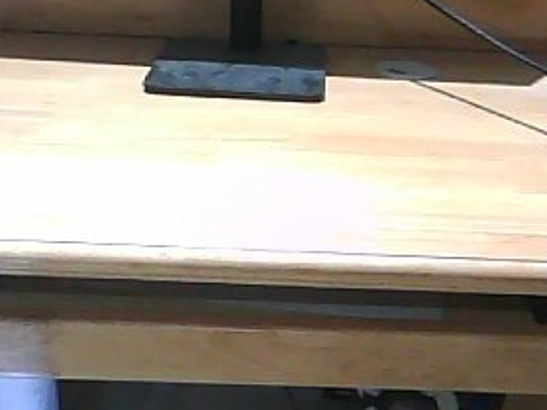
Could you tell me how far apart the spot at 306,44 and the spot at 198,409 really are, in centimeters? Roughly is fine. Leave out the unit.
81
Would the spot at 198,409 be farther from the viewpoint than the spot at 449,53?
Yes.
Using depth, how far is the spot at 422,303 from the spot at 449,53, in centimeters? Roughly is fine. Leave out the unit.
47
